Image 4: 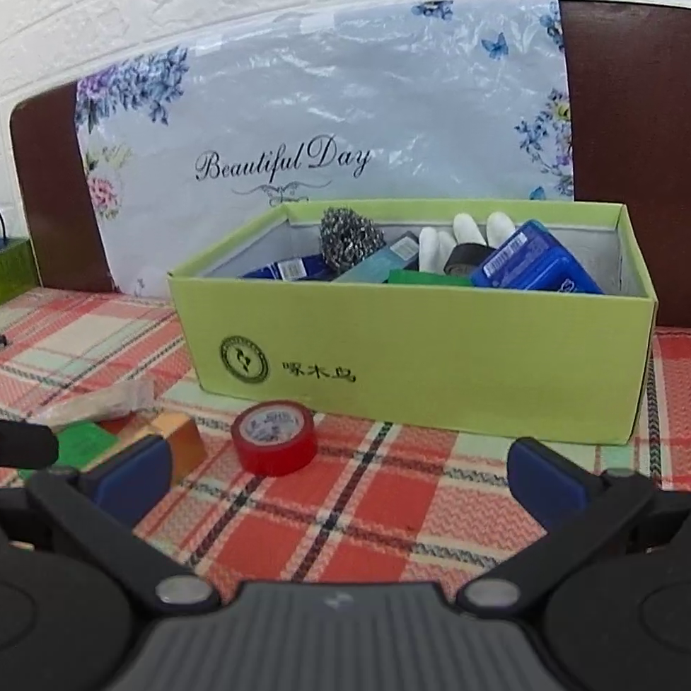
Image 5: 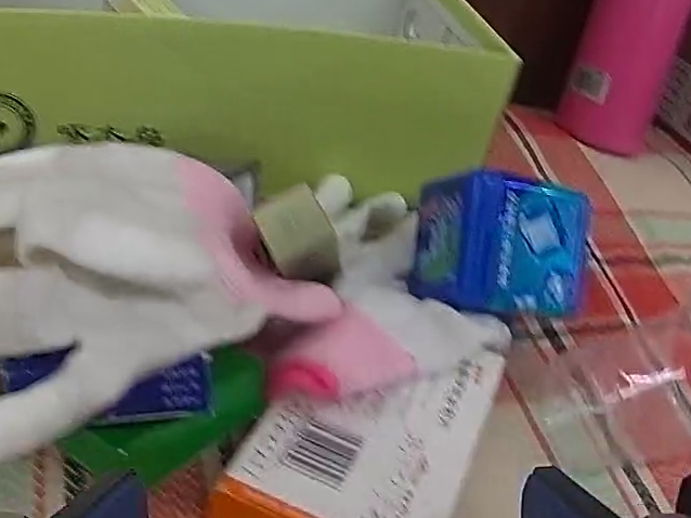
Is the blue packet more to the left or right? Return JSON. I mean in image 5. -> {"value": "right"}
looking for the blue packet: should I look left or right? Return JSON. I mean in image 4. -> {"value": "right"}
